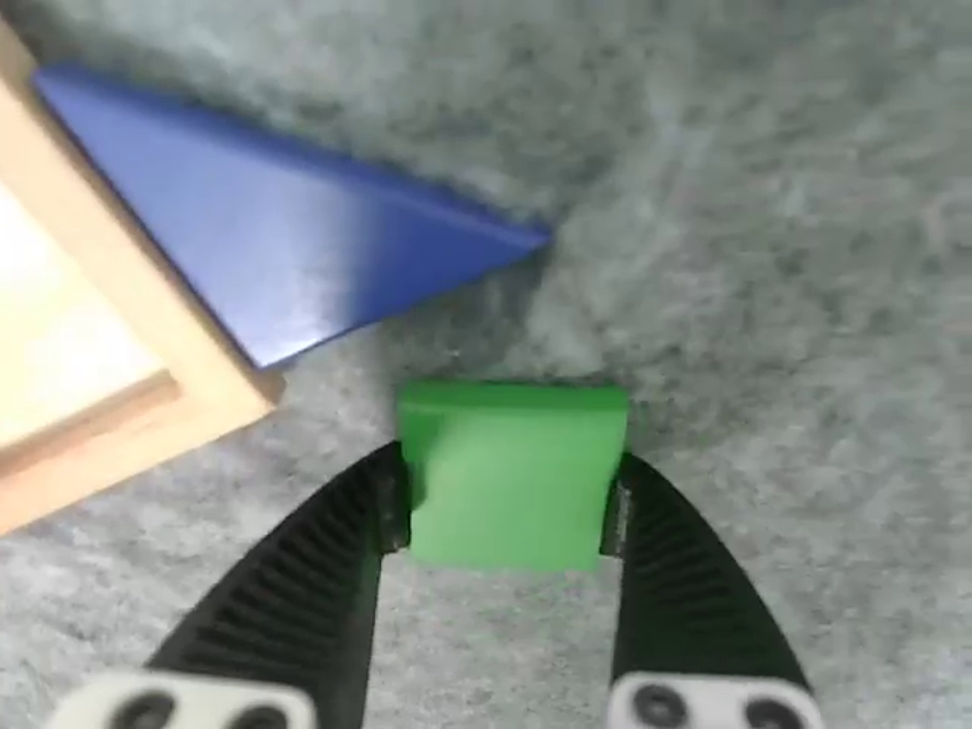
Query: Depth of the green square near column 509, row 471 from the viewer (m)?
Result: 0.118
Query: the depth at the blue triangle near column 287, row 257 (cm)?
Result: 10.1
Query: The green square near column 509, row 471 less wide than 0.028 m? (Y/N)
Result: N
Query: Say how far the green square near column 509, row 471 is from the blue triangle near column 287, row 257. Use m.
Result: 0.051
